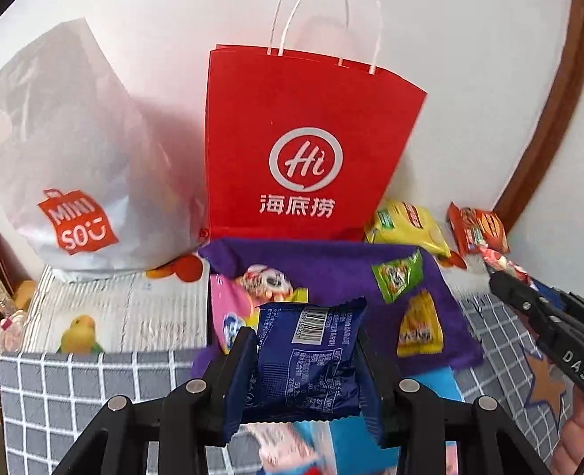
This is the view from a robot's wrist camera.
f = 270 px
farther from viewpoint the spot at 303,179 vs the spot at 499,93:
The spot at 499,93
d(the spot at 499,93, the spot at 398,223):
36.4 cm
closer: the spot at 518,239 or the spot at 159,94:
The spot at 159,94
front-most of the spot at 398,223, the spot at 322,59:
The spot at 322,59
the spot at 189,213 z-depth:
35.1 cm
